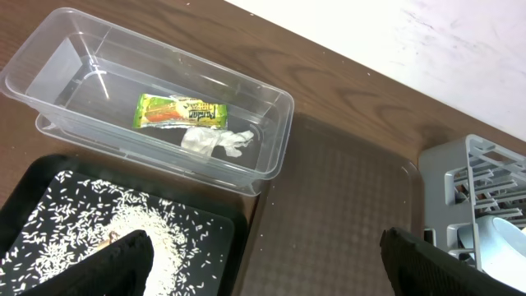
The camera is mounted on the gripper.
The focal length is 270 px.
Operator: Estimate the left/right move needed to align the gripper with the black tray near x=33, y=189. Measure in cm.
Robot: left: 28.9
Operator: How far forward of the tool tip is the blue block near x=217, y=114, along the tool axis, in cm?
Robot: not in this picture
